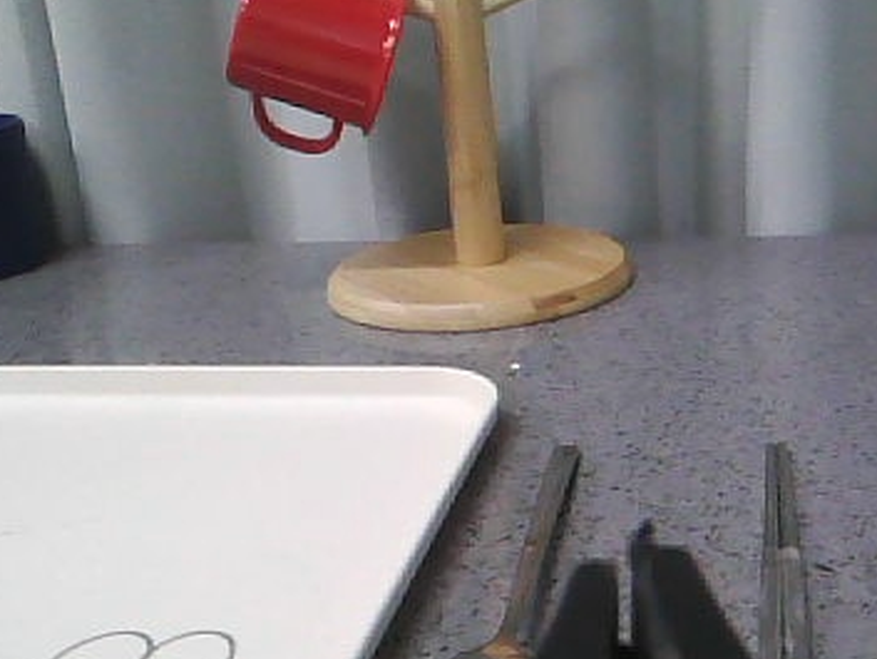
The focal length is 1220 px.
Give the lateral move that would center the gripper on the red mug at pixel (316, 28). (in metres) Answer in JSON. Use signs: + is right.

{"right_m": -0.131}

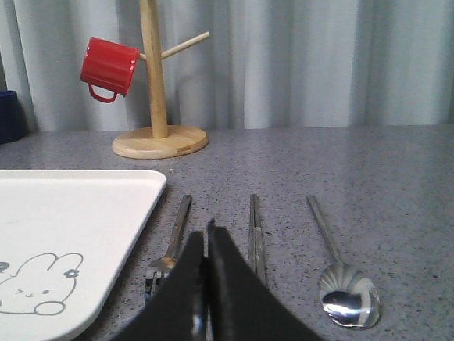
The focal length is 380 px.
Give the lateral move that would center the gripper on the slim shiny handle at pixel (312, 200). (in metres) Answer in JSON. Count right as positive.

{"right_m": 0.108}

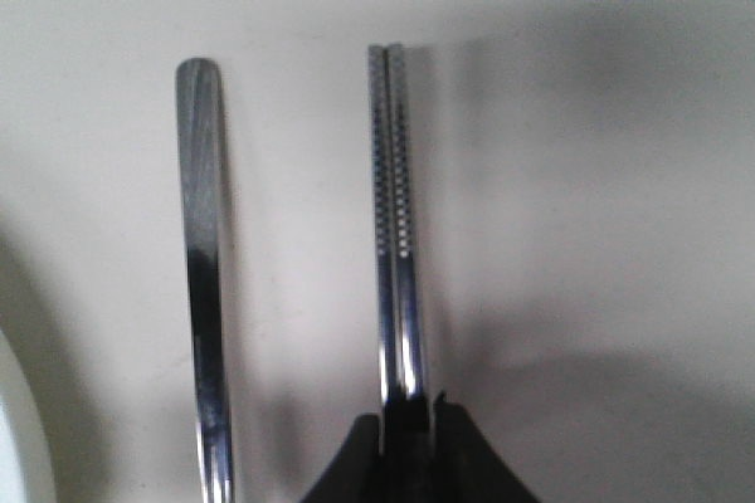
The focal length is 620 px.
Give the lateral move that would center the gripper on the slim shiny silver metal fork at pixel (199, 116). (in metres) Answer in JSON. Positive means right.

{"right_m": -0.047}

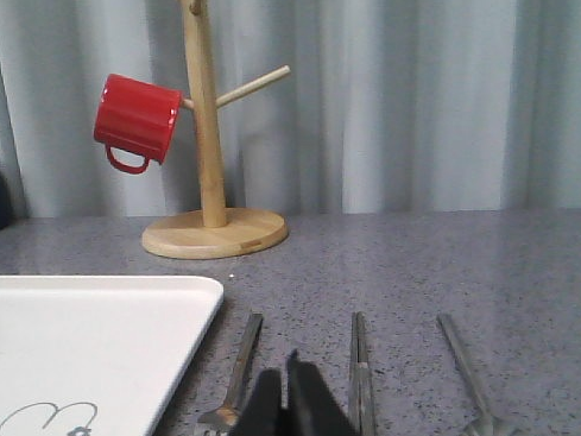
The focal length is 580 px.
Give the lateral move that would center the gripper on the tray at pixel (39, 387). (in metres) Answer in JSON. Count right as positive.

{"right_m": -0.142}

